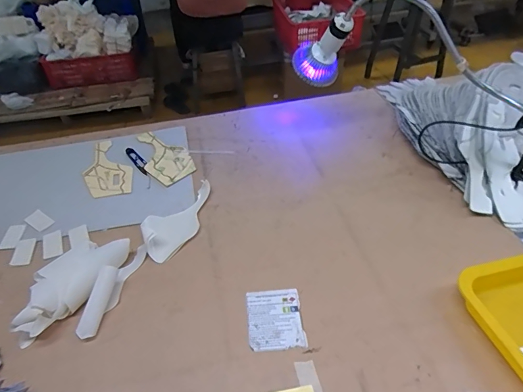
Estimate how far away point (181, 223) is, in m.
0.644
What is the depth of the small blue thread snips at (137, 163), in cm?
81.1
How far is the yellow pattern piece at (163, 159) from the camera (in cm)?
81.5
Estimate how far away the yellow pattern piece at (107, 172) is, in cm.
80.2
